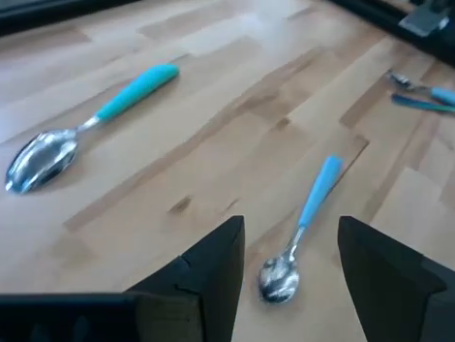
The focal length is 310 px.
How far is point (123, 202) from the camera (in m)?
0.24
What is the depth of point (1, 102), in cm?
27.1
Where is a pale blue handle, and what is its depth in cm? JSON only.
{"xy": [331, 168], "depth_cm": 30.3}
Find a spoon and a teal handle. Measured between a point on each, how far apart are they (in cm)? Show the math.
Spoon: at (45, 157), depth ~ 23.5 cm
Teal handle: at (161, 74), depth ~ 32.0 cm
Offset in the image plane ~ 10.8 cm
Depth offset = 32.0 - 23.5 = 8.5 cm
Distance = sqrt(offset in the image plane**2 + depth offset**2) = sqrt(10.8**2 + 8.5**2) = 13.7 cm
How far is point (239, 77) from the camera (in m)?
0.36
